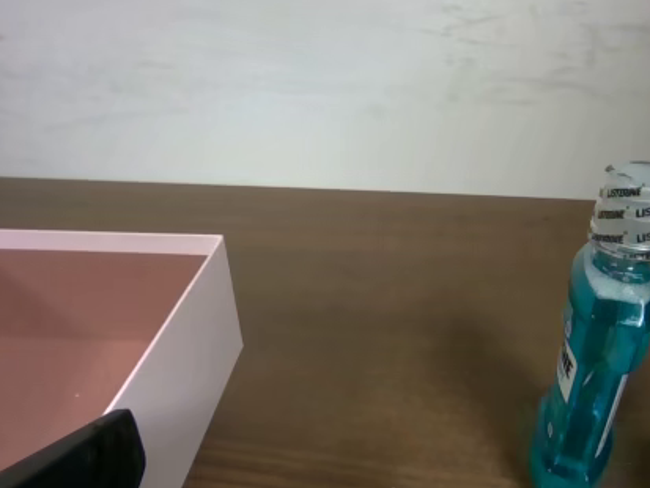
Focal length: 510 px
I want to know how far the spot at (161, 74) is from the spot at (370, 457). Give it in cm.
50.3 centimeters

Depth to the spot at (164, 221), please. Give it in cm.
58.5 centimeters

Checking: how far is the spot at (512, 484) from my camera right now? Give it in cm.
26.7 centimeters

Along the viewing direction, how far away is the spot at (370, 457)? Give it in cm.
29.1 centimeters

